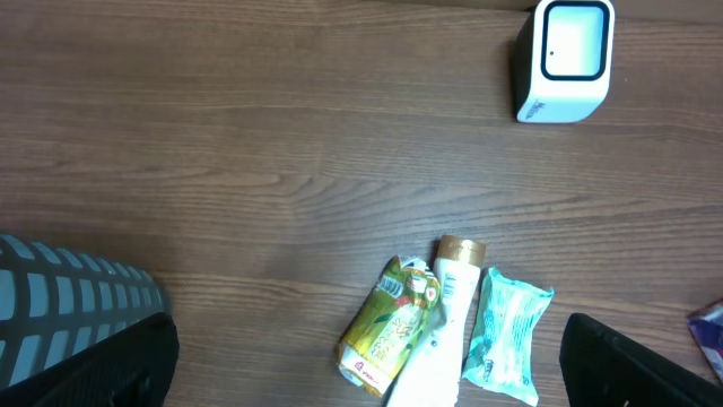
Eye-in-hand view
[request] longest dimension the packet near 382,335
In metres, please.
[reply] 0.134
